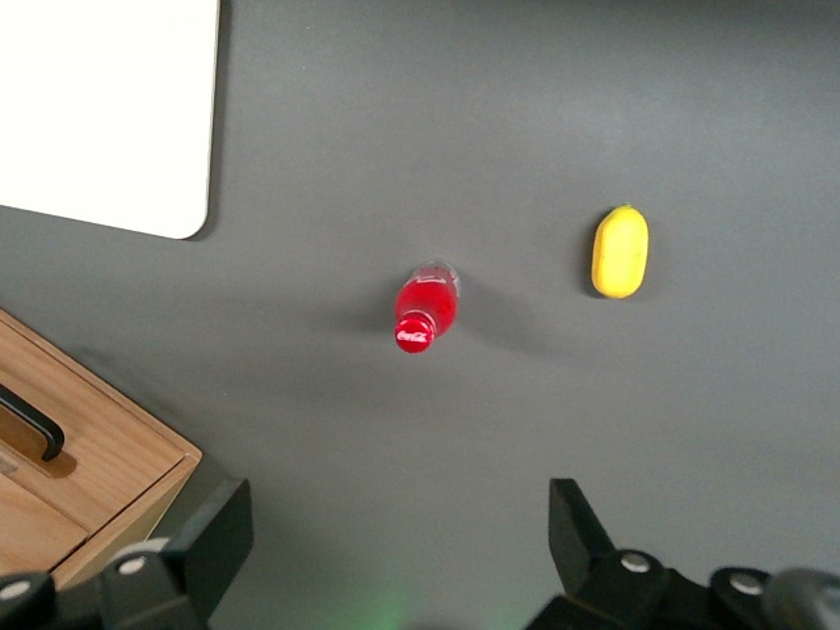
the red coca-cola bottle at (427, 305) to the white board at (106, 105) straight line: 40.8 cm
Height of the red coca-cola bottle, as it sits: 18.4 cm
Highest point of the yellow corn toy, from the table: 4.9 cm
